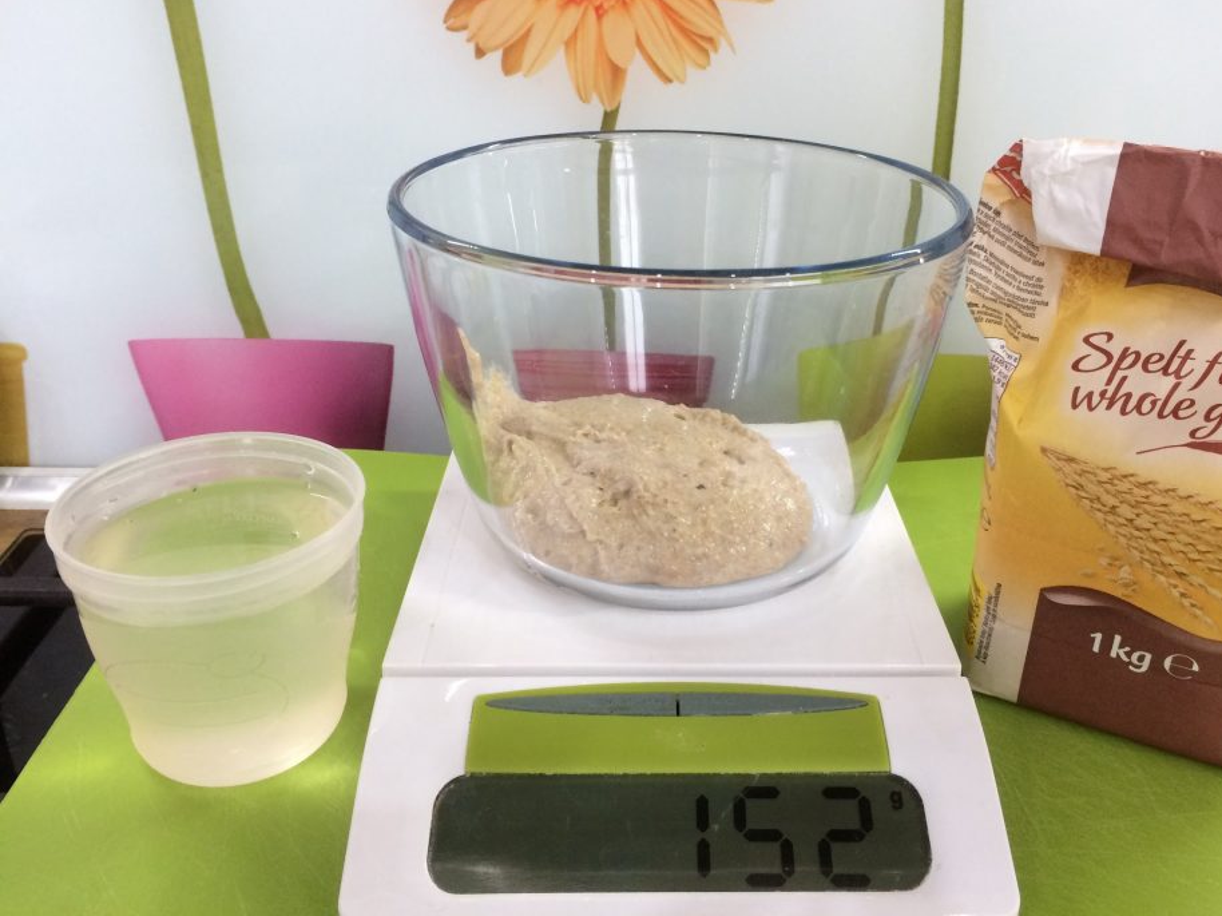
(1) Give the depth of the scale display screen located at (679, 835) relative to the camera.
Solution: About 41.0cm.
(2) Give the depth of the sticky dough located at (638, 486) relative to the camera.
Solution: About 48.1cm.
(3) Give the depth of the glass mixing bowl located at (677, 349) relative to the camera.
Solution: About 50.1cm.
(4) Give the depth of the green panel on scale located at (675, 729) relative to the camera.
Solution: About 43.6cm.
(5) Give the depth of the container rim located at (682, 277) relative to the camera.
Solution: About 41.4cm.
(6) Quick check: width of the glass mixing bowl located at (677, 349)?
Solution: It's about 18.5cm across.
